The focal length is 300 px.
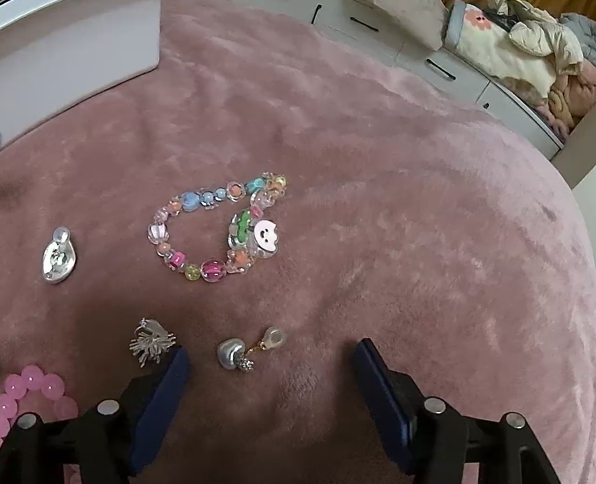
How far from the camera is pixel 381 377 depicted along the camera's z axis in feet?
0.288

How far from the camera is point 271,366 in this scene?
116 mm

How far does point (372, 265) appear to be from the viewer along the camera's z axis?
143 millimetres

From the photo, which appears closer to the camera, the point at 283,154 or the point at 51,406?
the point at 51,406

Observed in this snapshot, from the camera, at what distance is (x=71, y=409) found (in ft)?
0.280

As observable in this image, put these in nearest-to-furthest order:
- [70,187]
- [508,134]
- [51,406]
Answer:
[51,406] → [70,187] → [508,134]

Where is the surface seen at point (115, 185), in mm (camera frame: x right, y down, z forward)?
(-103, -34, 146)

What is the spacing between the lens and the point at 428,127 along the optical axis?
0.731 ft

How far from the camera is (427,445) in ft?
0.190

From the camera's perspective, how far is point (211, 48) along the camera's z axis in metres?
0.241

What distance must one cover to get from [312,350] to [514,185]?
19.0 centimetres

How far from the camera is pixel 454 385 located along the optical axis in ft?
0.321

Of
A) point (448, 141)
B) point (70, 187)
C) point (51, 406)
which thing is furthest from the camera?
point (448, 141)

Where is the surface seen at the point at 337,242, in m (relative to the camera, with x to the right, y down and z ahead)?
(0.020, 0.000, 0.152)

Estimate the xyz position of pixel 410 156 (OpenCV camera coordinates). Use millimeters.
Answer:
(78, -60, 192)

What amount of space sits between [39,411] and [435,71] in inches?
52.22

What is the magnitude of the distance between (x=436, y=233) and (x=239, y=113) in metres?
0.153

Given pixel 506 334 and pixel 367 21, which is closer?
pixel 506 334

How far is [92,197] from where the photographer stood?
0.139m

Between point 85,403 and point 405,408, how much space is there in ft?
0.408

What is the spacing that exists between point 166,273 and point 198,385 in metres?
0.055

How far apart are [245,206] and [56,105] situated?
0.179 meters

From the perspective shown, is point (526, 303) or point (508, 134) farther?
point (508, 134)
